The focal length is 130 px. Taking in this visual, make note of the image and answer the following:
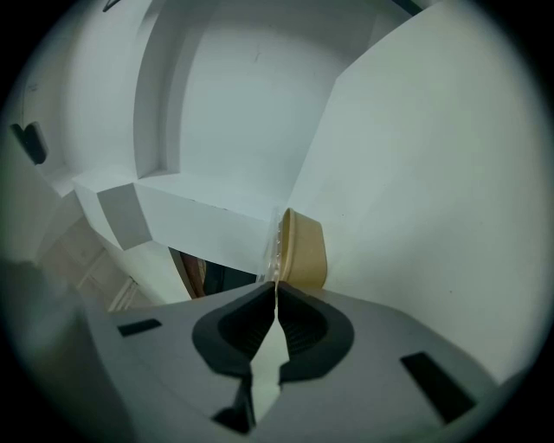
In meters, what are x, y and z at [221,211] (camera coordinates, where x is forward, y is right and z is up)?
(0.484, -0.210, 0.031)

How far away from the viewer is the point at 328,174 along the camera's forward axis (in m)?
0.188

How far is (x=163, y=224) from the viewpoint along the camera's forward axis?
563mm

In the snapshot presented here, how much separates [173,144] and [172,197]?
0.299 m

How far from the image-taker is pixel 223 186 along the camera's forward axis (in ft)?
2.025

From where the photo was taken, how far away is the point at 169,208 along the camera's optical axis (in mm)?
498

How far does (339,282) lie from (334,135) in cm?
22.9

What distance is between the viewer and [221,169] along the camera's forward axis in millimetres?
581

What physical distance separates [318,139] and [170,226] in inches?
29.13

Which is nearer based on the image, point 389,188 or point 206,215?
point 389,188

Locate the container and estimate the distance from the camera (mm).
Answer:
(303, 251), 126 mm

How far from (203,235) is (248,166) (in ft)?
1.265

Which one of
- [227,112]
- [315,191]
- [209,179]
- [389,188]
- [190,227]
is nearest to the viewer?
[389,188]

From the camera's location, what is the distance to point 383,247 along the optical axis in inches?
2.81

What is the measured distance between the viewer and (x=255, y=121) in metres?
0.459

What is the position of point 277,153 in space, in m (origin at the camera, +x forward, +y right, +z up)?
(0.531, 0.009, 0.286)

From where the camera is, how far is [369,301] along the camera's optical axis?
0.220 feet
